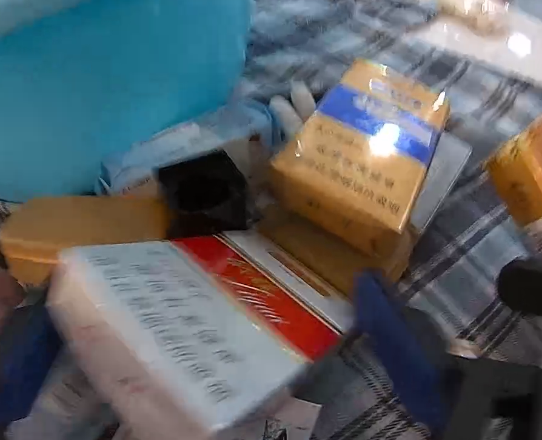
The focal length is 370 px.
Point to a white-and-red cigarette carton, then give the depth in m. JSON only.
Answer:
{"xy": [193, 333], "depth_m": 0.080}

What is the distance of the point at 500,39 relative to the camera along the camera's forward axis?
276 mm

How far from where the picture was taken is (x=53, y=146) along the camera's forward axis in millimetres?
125

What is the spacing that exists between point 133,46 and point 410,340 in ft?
0.400

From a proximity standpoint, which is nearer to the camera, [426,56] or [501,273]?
[501,273]

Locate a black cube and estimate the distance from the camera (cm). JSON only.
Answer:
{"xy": [205, 188], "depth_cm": 13.6}

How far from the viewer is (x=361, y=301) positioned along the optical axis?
0.107 m

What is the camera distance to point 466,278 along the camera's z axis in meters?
0.147

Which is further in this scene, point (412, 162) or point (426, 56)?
point (426, 56)

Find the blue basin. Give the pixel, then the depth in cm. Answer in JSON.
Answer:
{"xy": [72, 66], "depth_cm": 10.0}

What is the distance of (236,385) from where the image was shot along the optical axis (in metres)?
0.072

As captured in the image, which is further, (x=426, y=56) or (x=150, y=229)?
(x=426, y=56)

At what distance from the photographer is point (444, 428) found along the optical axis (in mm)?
57

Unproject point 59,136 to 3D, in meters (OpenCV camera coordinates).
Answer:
(-0.080, -0.030, 0.122)

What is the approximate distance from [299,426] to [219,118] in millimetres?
126

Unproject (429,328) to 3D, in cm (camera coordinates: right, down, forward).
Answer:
(4.0, 2.8, 8.5)

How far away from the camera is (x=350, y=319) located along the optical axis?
0.358 ft

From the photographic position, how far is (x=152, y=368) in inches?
2.69

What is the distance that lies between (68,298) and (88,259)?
0.44 inches

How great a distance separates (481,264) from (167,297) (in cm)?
13.7

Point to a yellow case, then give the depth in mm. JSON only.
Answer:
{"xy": [84, 236], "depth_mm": 113}
